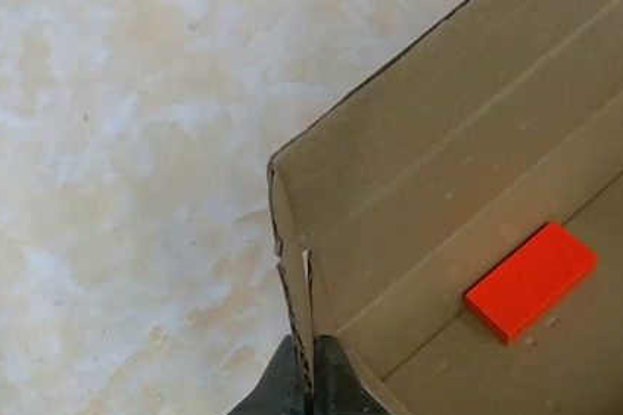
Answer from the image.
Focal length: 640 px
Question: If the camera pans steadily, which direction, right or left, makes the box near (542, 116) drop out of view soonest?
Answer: Left.

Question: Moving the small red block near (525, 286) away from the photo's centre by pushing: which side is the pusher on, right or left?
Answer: Left.

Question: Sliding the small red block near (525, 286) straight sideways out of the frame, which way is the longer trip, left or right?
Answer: Left.

